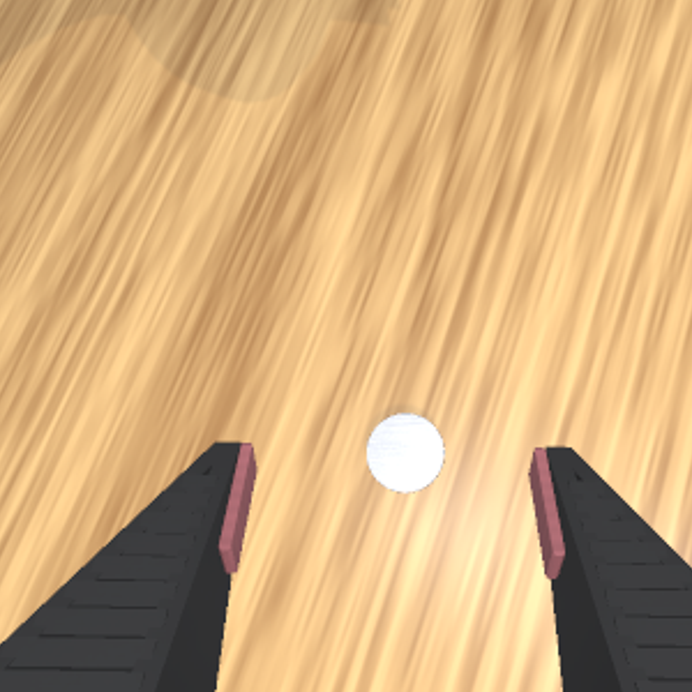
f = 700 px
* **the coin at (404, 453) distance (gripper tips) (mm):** 118
